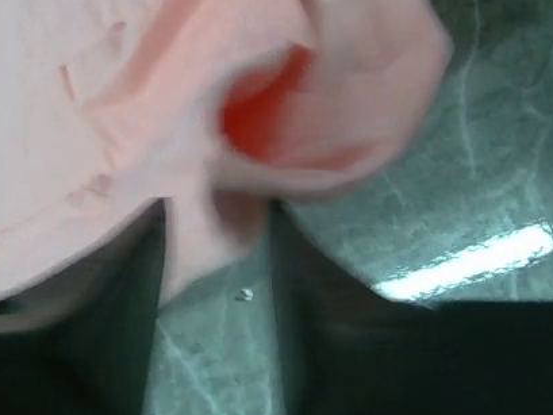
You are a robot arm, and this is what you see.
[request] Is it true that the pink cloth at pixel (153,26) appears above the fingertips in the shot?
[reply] yes
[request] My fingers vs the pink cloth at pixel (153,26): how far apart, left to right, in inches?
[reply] left by 1.8
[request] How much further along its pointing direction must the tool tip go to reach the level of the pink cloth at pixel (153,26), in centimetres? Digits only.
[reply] 18.1
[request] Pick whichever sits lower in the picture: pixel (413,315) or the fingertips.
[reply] pixel (413,315)
